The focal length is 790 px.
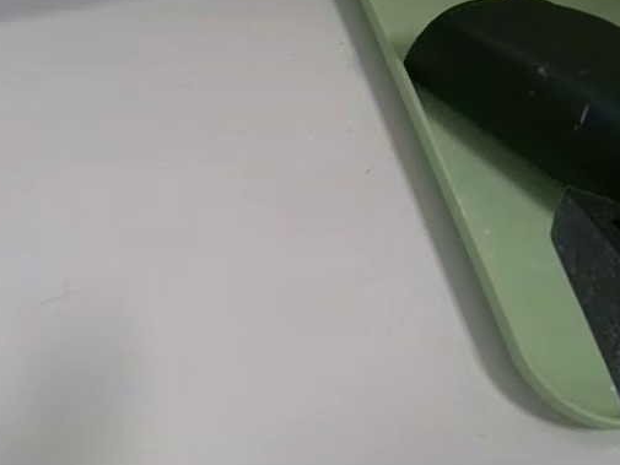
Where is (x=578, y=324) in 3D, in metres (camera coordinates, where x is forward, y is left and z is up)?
(0.296, -0.094, -0.033)

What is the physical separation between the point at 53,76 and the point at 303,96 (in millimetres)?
102

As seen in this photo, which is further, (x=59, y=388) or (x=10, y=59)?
(x=10, y=59)

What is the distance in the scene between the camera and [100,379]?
26.1 centimetres

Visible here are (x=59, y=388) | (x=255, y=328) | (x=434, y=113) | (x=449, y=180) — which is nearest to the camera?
(x=59, y=388)

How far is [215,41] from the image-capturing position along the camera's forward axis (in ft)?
1.08

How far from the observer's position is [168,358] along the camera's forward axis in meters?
0.27

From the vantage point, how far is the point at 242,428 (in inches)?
10.32

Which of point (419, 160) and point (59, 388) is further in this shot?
point (419, 160)

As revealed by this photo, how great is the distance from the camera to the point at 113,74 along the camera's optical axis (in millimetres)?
315

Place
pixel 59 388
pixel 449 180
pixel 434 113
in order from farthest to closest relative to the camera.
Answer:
pixel 434 113
pixel 449 180
pixel 59 388

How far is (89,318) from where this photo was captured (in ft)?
0.88

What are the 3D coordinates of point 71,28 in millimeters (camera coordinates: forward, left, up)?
(322, 100, 86)

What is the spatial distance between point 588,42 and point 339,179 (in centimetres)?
10.4

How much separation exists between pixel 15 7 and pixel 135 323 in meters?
0.15

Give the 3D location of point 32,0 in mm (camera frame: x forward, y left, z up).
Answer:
(326, 119, 99)

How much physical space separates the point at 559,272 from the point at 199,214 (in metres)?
0.13

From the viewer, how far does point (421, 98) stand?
0.33 m

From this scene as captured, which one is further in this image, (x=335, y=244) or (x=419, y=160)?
(x=419, y=160)

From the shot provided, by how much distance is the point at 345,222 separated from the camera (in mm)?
302

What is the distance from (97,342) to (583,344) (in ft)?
0.56

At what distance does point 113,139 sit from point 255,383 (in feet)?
0.36

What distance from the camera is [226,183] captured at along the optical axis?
301mm
